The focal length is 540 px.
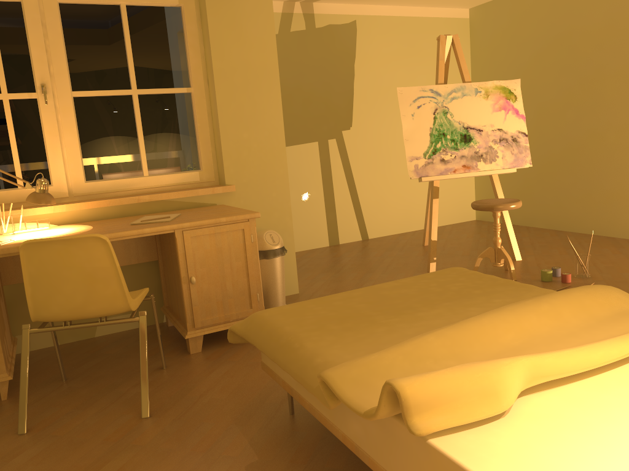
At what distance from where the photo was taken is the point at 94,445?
2.09 m

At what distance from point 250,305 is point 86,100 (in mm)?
1628

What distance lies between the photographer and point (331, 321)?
200 centimetres

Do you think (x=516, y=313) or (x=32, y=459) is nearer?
(x=516, y=313)

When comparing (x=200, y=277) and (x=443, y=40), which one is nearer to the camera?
(x=200, y=277)

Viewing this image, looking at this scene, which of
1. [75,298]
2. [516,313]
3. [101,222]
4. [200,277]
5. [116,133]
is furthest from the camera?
[116,133]

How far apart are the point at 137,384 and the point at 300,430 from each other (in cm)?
96

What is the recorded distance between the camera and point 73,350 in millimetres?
3168

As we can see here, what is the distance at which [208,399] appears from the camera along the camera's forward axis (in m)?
2.40

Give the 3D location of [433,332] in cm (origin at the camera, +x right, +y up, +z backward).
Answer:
(36, -29, -163)

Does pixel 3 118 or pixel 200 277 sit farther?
pixel 3 118

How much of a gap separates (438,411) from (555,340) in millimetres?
603

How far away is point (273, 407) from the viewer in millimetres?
2278

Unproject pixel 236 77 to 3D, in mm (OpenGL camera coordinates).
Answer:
(-515, 1040, -3583)

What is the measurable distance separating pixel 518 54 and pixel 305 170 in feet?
8.20

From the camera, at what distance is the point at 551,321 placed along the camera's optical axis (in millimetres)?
1763

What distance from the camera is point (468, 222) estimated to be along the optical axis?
251 inches

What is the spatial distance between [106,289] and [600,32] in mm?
4644

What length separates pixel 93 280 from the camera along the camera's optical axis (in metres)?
2.29

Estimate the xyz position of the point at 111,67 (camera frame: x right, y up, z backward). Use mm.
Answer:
(-1259, 1046, -3378)

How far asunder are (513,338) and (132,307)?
5.20 ft

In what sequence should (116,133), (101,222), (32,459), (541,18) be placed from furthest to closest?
(541,18) > (116,133) > (101,222) > (32,459)

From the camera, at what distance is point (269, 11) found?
363 cm
